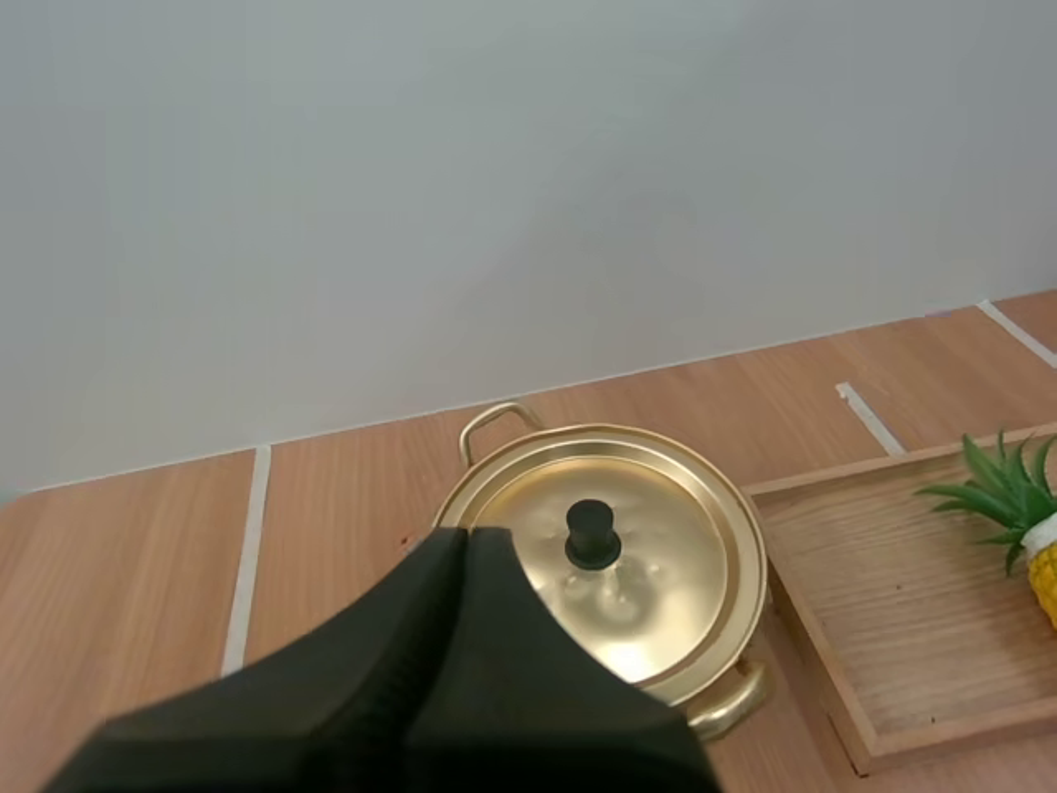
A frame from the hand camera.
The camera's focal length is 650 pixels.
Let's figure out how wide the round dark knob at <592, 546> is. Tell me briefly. Best guess: 21 mm.
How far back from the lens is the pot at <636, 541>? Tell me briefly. Roughly 327 mm from the viewpoint.
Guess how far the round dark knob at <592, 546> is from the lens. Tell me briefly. About 298 mm.
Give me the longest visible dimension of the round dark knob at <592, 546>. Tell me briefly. 34 mm, roughly.
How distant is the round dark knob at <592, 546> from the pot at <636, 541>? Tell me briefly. Just about 39 mm.
